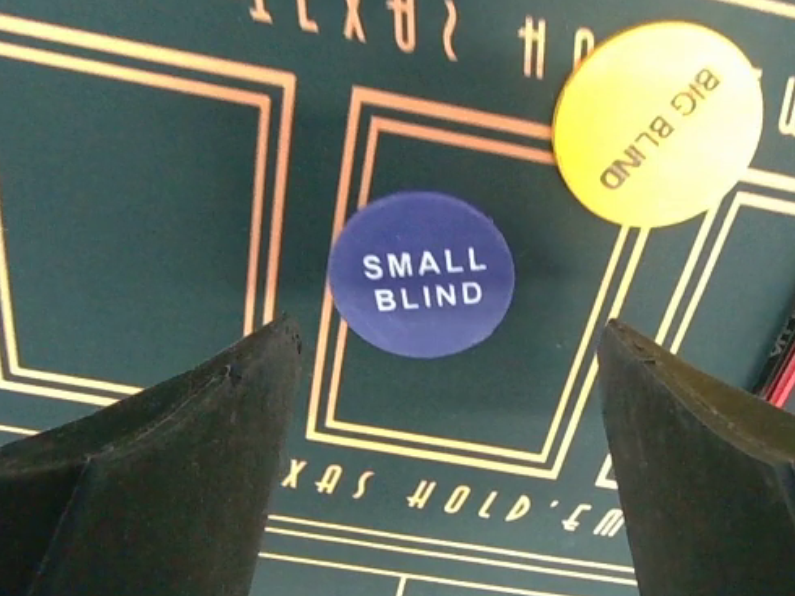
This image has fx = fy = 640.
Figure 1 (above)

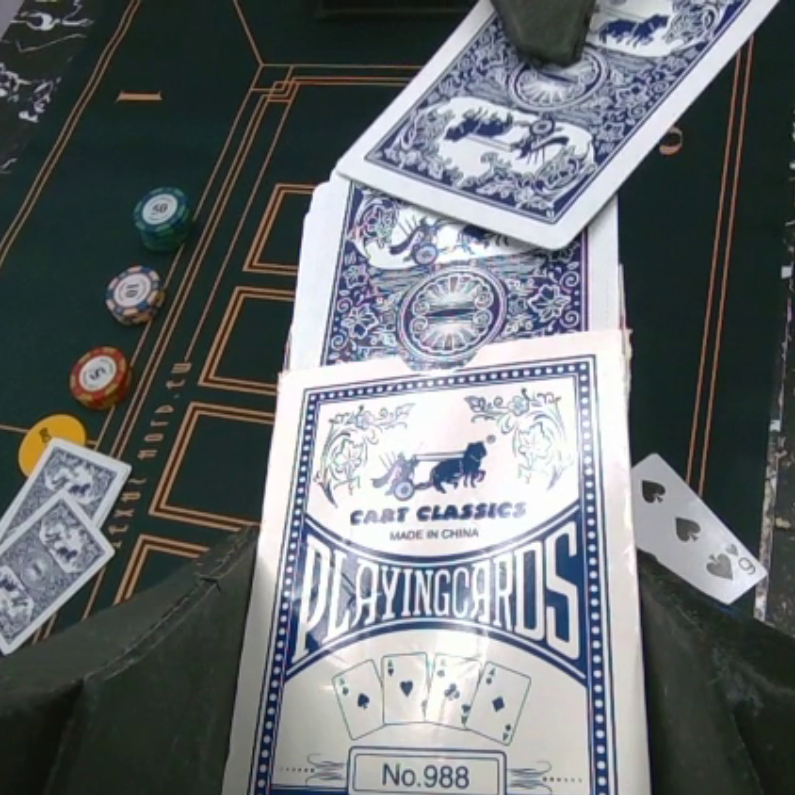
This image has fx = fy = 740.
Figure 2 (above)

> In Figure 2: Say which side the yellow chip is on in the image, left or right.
Left.
